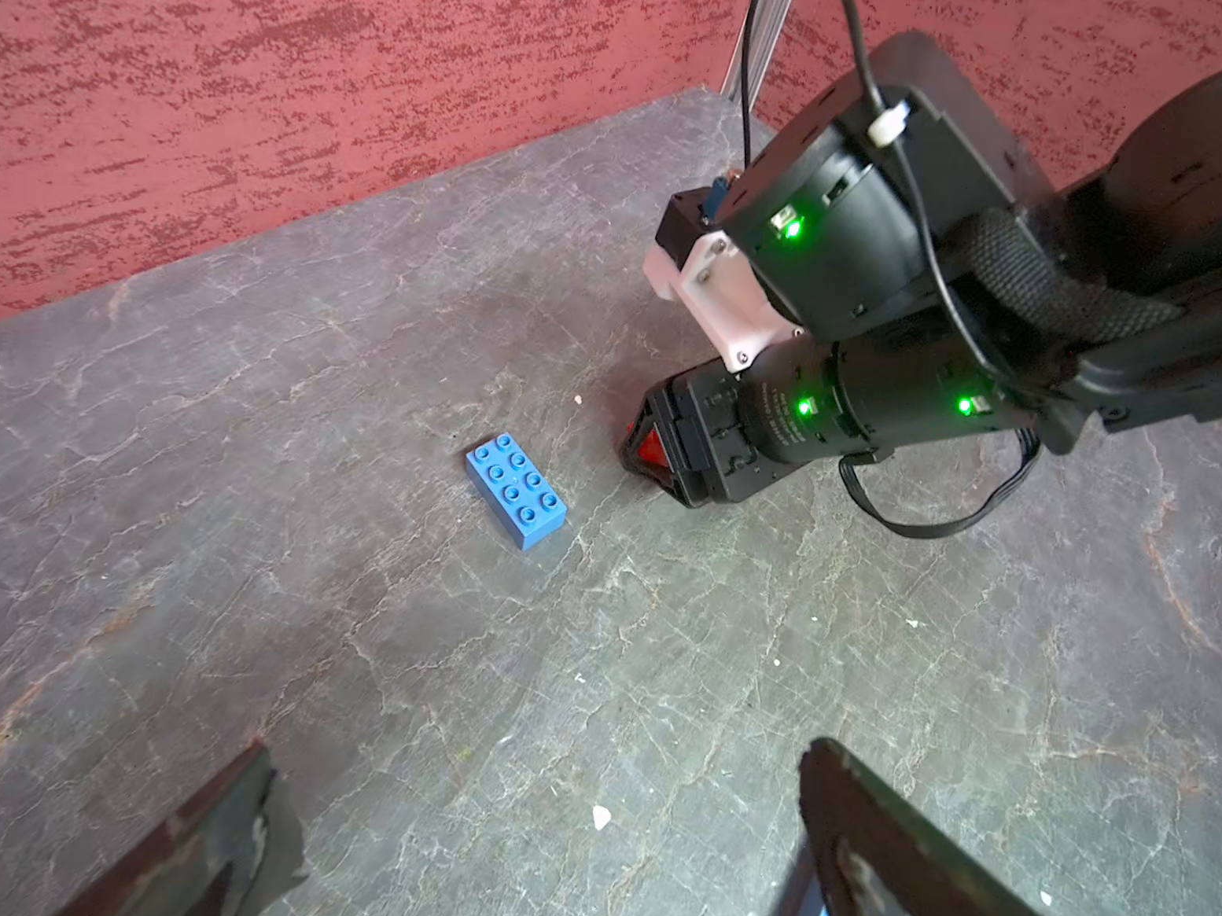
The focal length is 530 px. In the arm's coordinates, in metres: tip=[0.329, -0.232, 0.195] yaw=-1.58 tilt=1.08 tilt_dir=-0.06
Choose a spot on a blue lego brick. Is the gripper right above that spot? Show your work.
Blue lego brick: at (506, 476)
Where the gripper would land: (503, 827)
Offset right in the picture ≈ -0.006 m
Offset up in the picture ≈ 0.167 m
Picture right, in the arm's axes = (cos(yaw), sin(yaw)) = (cos(-1.58), sin(-1.58)) = (-0.009, -1.000)
Picture up, in the arm's axes = (-sin(yaw), cos(yaw)) = (1.000, -0.009)
Move = offset right × picture right + offset up × picture up = -0.006 × (-0.009, -1.000) + 0.167 × (1.000, -0.009) = (0.167, 0.004) m
New position = tip + move = (0.329, -0.232) + (0.167, 0.004) = (0.496, -0.228) m
Length of the move = √(0.167² + 0.004²) = 0.167 m
Lined up (within 0.02 m)? 0.167 ≥ 0.02, so no
